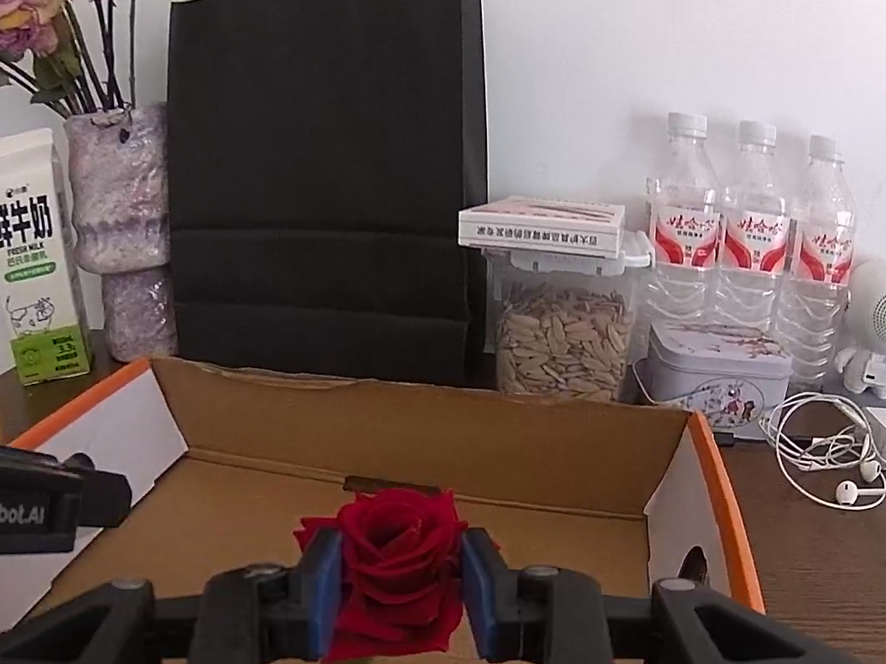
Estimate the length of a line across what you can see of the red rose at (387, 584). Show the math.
Physical size ≈ 3.9 cm
Edges: (376, 494), (396, 655)
Apparent size = √((396 − 376)² + (655 − 494)²) = 162 px
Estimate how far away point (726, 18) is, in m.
0.400
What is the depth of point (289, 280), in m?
0.482
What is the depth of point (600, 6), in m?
0.428
